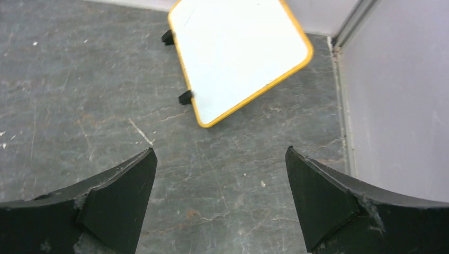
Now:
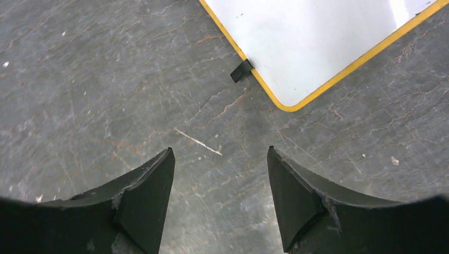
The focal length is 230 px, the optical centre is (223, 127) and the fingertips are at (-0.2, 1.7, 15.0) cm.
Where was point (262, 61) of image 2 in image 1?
[198, 94]
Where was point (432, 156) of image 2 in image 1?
[286, 188]
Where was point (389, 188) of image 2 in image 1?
[254, 200]
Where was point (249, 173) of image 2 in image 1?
[166, 162]
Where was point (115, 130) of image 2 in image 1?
[87, 107]
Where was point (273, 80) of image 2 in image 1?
[201, 106]
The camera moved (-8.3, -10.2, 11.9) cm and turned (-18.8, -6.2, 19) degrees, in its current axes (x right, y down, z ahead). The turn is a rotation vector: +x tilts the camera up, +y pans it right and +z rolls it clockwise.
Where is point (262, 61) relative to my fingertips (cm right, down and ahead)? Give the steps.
Same point in image 1: (198, 94)
Lens distortion: small
Without the rotation = (198, 94) rotated by (18.8, 6.2, -19) degrees = (198, 19)
Parallax in x = 198 - 262 = -64 px
Pixels from centre = 198 - 223 = -25 px
Depth = (focal length * move right - pixels from centre * move ahead) / parallax = (230 * (-8.3) - (-25) * 11.9) / (-64) = (-1909 - (-297.5)) / (-64) = -1611.5 / (-64) = 25.2 cm
Right of the camera ≈ 4.3 cm
Down from the camera ≈ -7.4 cm
From the fingertips = (right, down, depth) - fingertips = (4.3, -7.4, 25.2) - (-0.2, 1.7, 15.0) = (4.5, -9.1, 10.2) cm
Would the fingertips close on that exact spot? no
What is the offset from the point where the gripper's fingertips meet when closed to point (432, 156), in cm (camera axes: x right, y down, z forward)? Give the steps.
Same point in image 1: (286, 188)
Lens distortion: small
Without the rotation = (286, 188) rotated by (18.8, 6.2, -19) degrees = (317, 85)
Parallax in x = 317 - 432 = -115 px
Pixels from centre = 317 - 223 = 94 px
Depth = (focal length * move right - pixels from centre * move ahead) / parallax = (230 * (-8.3) - 94 * 11.9) / (-115) = (-1909 - 1118.6) / (-115) = -3027.6 / (-115) = 26.3 cm
Right of the camera ≈ 24.3 cm
Down from the camera ≈ 3.4 cm
From the fingertips = (right, down, depth) - fingertips = (24.3, 3.4, 26.3) - (-0.2, 1.7, 15.0) = (24.5, 1.7, 11.3) cm
Would the fingertips close on that exact spot? no
